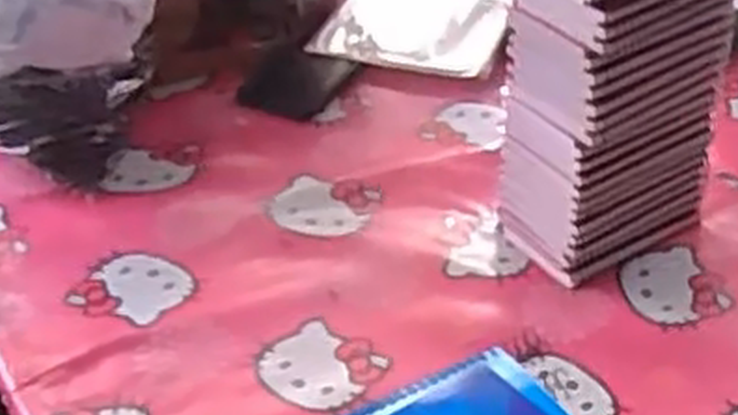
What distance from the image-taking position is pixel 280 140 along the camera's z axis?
998 millimetres

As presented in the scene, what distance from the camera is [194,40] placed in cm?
109.7

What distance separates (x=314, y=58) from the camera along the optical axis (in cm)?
108.6

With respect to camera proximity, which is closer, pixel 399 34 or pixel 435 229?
pixel 435 229

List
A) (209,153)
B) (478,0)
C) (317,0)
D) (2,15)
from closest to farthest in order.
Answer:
(2,15) → (209,153) → (317,0) → (478,0)

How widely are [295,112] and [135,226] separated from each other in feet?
0.653

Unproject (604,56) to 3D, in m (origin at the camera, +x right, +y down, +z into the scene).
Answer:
(0.148, -0.095, 0.736)

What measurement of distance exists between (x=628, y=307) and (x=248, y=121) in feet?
1.227

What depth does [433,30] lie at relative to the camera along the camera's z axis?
52.74 inches

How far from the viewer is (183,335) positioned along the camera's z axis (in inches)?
32.24

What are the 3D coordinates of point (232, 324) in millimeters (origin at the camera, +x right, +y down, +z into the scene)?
(-93, 80, 828)

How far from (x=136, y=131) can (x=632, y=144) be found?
1.380ft

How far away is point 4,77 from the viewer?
3.040 ft

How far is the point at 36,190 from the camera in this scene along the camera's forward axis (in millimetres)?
949

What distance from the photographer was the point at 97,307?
849mm

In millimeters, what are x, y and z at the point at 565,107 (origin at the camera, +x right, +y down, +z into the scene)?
(129, -66, 771)

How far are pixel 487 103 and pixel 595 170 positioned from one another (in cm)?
24.6

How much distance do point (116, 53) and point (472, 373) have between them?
429 millimetres

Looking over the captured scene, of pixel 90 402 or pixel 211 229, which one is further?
pixel 211 229

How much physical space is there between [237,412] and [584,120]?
29.3cm

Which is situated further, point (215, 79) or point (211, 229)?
point (215, 79)

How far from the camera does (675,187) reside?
85.7 cm

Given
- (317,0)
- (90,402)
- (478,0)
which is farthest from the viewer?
(478,0)
